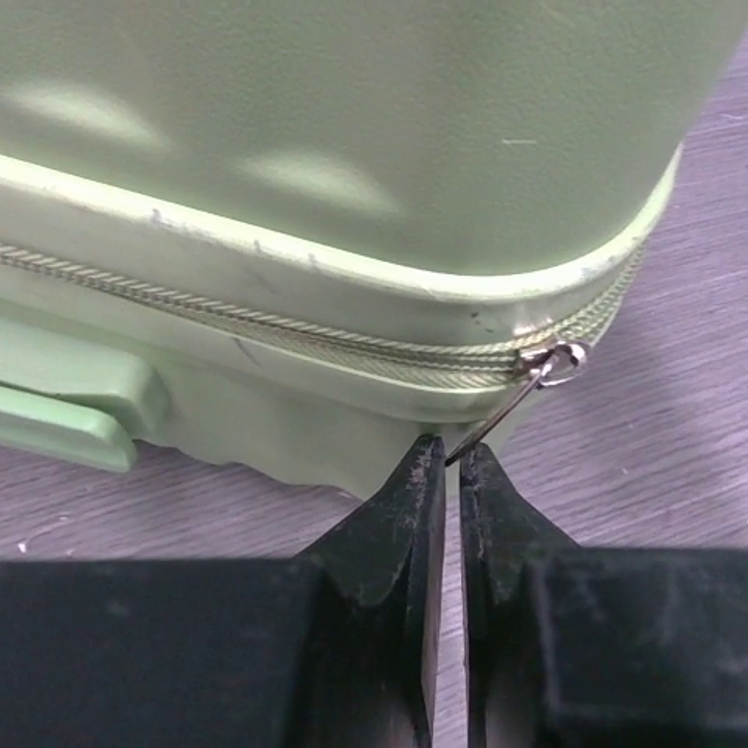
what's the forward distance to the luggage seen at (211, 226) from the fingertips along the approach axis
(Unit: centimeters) 0.5 cm in the pointing direction.
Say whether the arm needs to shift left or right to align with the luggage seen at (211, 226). My answer: left.
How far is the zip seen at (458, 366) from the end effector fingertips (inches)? approx 1.3 in
